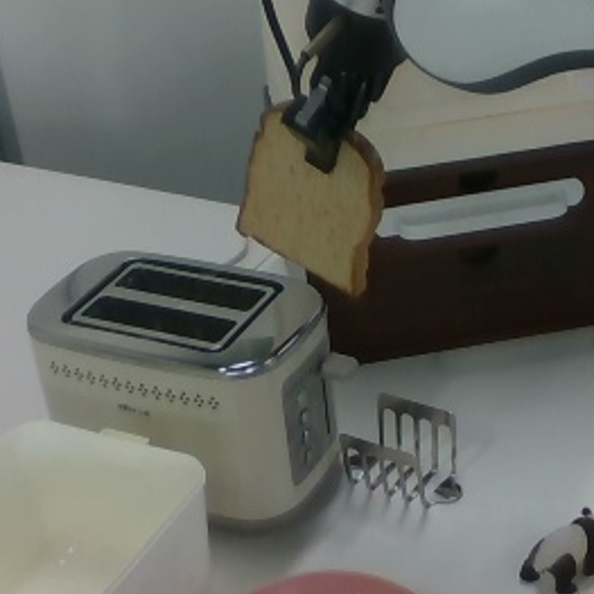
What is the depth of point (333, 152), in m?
0.991
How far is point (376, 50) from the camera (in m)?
0.876
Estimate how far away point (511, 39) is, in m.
0.689
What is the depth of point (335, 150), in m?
0.988
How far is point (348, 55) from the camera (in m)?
0.881
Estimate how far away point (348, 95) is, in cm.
93.1
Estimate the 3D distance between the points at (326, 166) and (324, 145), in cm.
6.0
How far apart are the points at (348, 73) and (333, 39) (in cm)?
3.2
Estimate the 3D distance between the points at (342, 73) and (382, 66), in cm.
2.7
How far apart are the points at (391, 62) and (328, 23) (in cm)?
4.9
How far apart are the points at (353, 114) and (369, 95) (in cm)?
2.4
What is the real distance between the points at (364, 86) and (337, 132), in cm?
5.1
